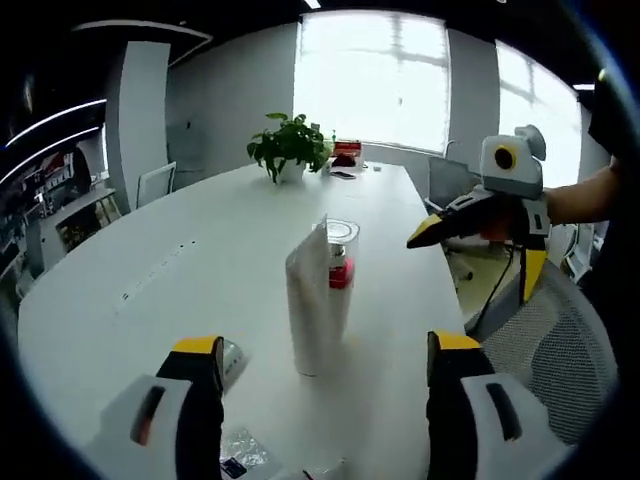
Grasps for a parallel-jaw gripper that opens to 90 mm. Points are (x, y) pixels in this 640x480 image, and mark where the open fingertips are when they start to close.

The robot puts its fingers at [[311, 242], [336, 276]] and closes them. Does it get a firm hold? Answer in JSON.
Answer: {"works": false, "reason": "slips"}

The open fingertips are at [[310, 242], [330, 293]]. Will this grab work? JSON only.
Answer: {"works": false, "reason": "slips"}

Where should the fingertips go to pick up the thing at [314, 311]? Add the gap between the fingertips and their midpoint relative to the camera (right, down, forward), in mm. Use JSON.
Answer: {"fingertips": [[281, 314], [339, 242]], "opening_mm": 84, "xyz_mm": [-6, 21, 138]}

